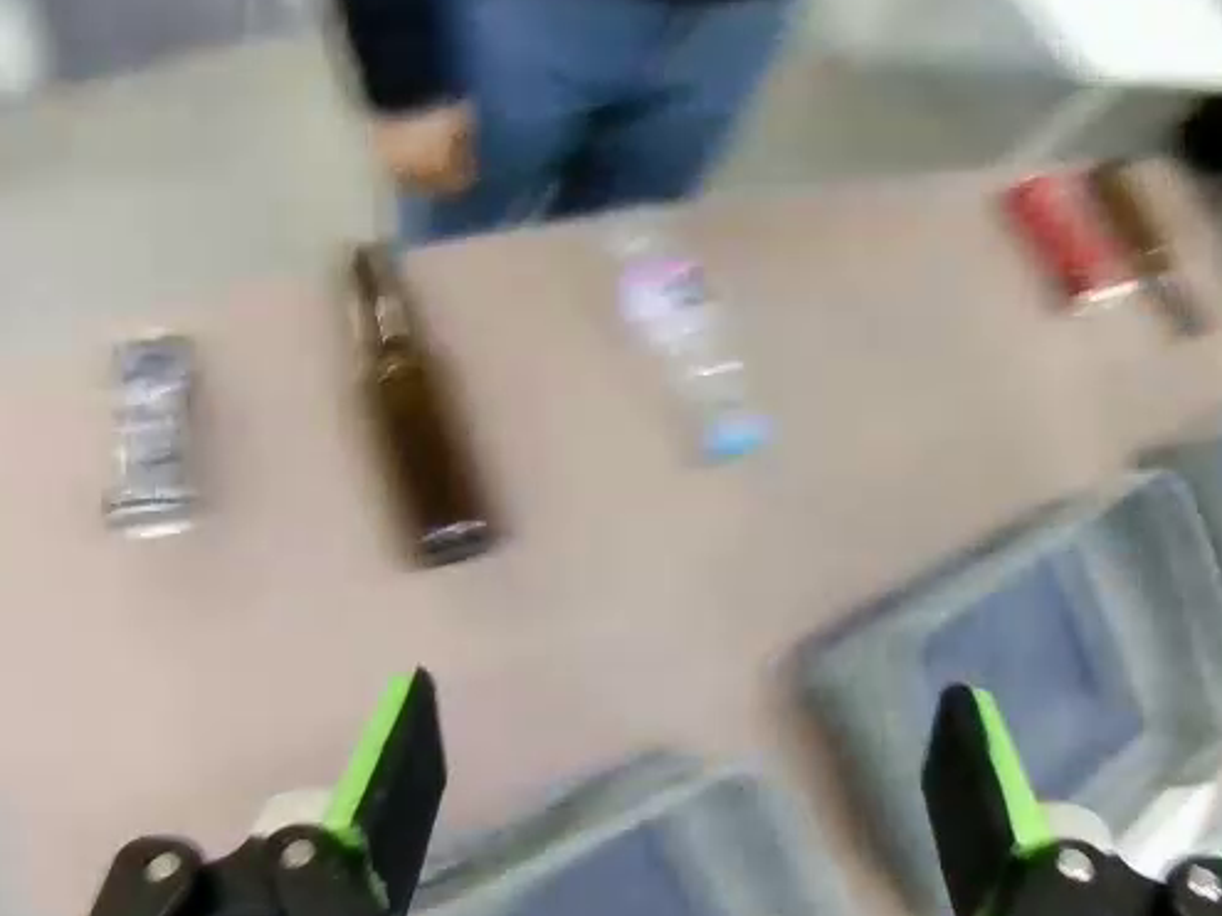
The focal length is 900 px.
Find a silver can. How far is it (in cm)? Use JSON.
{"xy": [149, 499], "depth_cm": 45.3}
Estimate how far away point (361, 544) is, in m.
0.497
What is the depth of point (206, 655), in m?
0.455
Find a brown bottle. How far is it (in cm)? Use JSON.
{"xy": [440, 499], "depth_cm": 47.0}
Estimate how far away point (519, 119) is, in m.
0.711
